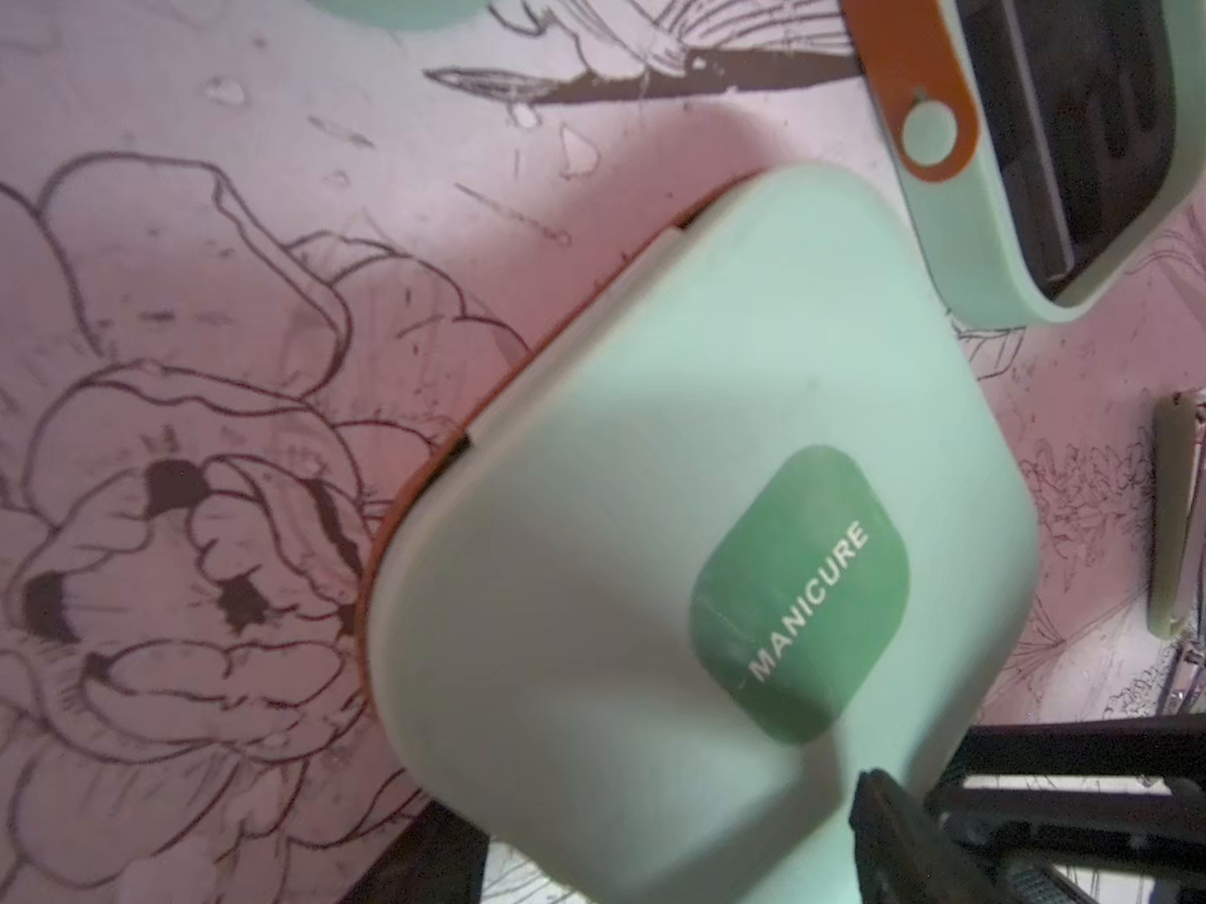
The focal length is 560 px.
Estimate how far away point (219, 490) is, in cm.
7.4
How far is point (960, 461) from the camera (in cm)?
10.8
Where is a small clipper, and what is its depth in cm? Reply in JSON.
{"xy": [1189, 424], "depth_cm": 18.6}
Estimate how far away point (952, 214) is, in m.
0.121
